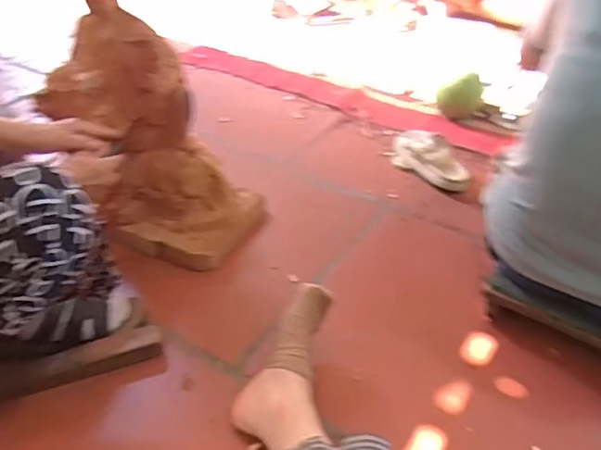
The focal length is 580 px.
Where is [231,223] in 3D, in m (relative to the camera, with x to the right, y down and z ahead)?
(-0.127, -0.003, 1.065)

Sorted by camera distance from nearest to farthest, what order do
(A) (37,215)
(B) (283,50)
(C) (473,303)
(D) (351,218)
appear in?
1. (A) (37,215)
2. (C) (473,303)
3. (D) (351,218)
4. (B) (283,50)

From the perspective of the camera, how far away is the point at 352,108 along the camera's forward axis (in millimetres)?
1499

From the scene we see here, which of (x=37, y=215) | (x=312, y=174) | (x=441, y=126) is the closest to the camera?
(x=37, y=215)

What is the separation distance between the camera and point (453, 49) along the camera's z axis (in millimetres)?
1727

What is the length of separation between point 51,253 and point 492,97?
4.581 feet

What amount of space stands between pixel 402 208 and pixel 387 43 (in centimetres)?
85.3

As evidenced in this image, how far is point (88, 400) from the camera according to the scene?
815 mm

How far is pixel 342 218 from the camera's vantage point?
1.14 metres

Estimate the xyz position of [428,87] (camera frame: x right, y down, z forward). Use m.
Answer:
(0.360, -0.386, 1.620)

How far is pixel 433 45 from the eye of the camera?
5.784ft

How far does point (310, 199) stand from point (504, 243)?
0.45 meters

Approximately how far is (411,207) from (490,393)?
449mm

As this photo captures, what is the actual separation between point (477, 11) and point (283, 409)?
168.5cm

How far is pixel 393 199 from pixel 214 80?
701 millimetres

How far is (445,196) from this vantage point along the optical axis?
121.7 cm

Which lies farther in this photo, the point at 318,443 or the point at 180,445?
the point at 180,445

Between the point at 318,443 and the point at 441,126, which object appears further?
the point at 441,126

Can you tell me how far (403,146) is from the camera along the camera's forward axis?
1285 mm

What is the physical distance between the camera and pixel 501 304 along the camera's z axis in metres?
0.92

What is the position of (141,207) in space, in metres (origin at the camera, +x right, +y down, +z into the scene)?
(-0.296, -0.032, 1.079)

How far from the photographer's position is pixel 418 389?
82.8cm

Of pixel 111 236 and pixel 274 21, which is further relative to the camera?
pixel 274 21
